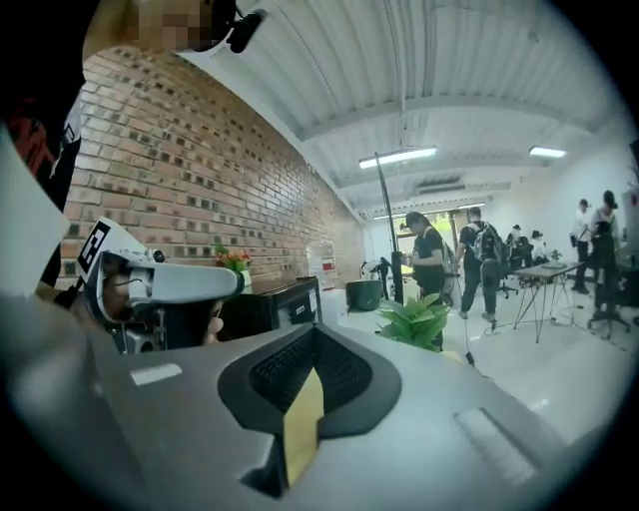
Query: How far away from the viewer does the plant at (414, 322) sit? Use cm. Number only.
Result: 23.5
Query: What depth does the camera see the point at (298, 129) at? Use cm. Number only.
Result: 175.4
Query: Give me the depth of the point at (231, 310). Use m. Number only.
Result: 0.548
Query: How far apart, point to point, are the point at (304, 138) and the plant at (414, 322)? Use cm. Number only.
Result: 229.0
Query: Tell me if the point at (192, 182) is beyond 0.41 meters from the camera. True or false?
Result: True.
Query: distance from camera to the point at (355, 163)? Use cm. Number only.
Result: 268.2
